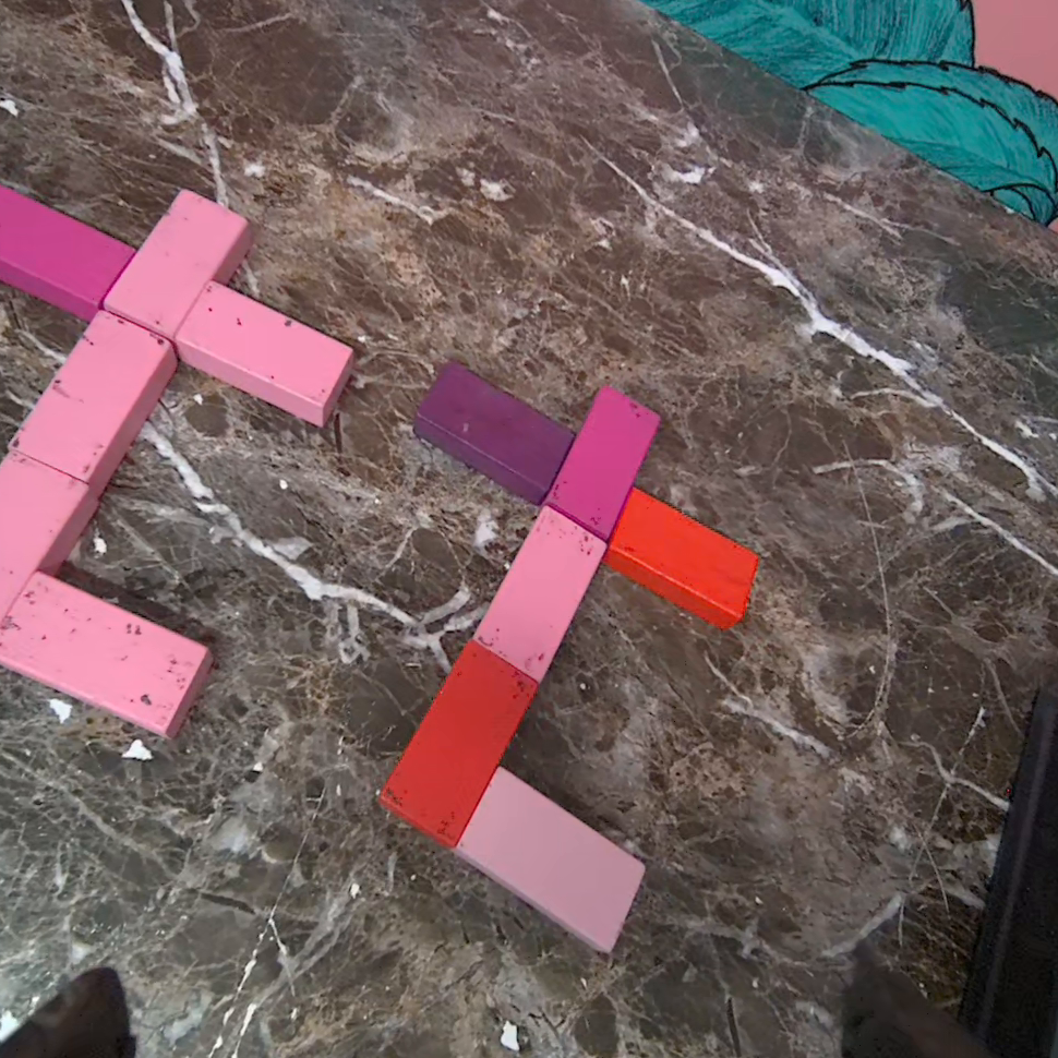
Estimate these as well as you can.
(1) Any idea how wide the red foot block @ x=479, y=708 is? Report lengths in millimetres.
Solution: My estimate is 29 mm.
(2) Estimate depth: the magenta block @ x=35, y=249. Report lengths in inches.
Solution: Somewhere near 10.9 in.
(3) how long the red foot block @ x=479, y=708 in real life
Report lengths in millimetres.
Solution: Probably 60 mm.
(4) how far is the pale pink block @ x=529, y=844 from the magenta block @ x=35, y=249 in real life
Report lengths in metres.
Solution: Close to 0.272 m.
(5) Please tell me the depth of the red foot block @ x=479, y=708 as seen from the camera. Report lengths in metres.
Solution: The camera is 0.258 m from the red foot block @ x=479, y=708.
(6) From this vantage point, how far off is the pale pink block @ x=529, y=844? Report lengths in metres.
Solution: Looks like 0.247 m.
